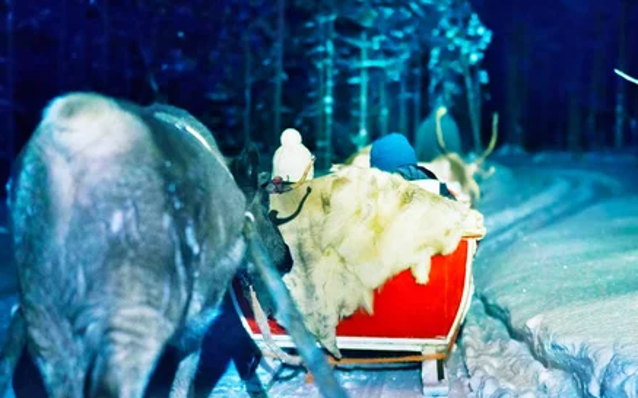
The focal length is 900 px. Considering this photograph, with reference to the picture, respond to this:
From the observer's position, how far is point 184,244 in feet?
11.7

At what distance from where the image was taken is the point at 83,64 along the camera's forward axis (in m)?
31.8

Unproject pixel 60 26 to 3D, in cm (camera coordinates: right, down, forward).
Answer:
(-814, -542, 2887)

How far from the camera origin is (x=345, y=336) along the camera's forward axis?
6723mm

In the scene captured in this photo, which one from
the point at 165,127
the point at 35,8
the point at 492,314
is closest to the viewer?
the point at 165,127

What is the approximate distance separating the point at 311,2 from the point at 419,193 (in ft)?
94.2

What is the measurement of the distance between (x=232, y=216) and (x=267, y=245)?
61.4 inches

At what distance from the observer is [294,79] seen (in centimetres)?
4007

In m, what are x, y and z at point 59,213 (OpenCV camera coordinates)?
(-0.95, 0.05, 3.32)

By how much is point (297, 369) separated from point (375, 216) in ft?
5.54

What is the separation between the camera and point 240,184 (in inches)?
189

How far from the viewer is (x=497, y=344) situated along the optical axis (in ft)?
25.6

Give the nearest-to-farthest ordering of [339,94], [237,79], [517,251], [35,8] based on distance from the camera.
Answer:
[517,251] → [35,8] → [237,79] → [339,94]

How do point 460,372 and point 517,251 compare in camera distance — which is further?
point 517,251

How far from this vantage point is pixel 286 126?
40491 mm

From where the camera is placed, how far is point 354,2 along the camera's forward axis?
36.0 meters

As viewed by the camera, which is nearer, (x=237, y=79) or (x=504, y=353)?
(x=504, y=353)

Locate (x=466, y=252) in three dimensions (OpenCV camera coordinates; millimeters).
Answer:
(1072, 392, 6489)

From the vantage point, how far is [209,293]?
13.3 feet

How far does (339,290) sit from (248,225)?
91.2 inches

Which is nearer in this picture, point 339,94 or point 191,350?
point 191,350

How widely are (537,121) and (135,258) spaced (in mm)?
75969

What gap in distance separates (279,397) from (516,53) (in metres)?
56.2
